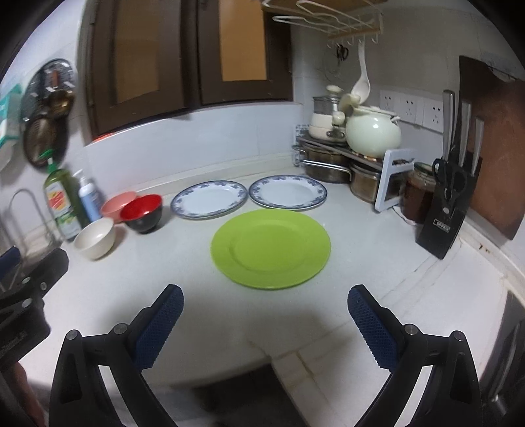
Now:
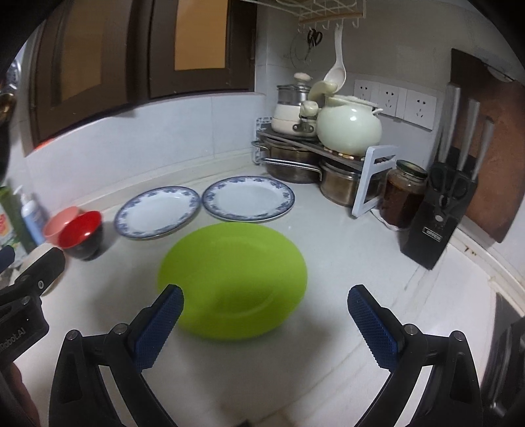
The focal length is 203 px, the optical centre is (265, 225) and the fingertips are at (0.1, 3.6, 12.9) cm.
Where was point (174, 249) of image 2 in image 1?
[223, 228]
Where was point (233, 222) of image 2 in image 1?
[275, 209]
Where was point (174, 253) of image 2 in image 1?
[223, 231]
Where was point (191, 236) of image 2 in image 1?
[238, 218]
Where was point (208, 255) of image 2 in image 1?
[252, 232]
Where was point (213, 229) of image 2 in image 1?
[257, 214]
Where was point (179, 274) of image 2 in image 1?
[228, 244]
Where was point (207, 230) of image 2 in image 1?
[251, 214]
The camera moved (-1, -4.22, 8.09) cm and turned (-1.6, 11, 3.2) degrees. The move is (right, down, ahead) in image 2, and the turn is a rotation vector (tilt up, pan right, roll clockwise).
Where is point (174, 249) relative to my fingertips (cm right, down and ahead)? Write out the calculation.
In image 1: (223, 228)
Lens distortion: too large to triangulate
Depth by eye ~ 31.1 cm
Right of the camera ~ -15.2 cm
Down from the camera ~ 4.0 cm
Offset = (right, down, depth) - fingertips = (-15.2, 4.0, 31.1) - (0.1, 3.6, 12.9) = (-15.3, 0.4, 18.2) cm
Is that point where the fingertips would close? no
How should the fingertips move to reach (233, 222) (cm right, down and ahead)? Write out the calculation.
In image 1: (275, 209)
Lens distortion: small
Without the rotation = (275, 209) rotated by (1.6, -11, -3.2) degrees = (235, 204)
Disparity in y = 204 - 222 = -18 px
Pixels from centre = 204 - 225 = -21 px
Depth = (focal length * move down - pixels from centre * move ahead) / disparity = (203 * (-4.22) - (-21) * 8.09) / (-18) = (-856.66 - (-169.89)) / (-18) = -686.77 / (-18) = 38.2 cm
Right of the camera = (x - centre x) * depth / focal length = (233 - 265) * 38.2 / 203 = -6.0 cm
Down from the camera = (y - centre y) * depth / focal length = (222 - 225) * 38.2 / 203 = -0.6 cm
Offset = (right, down, depth) - fingertips = (-6.0, -0.6, 38.2) - (0.1, 3.6, 12.9) = (-6.1, -4.2, 25.3) cm
Is that point where the fingertips would close? no
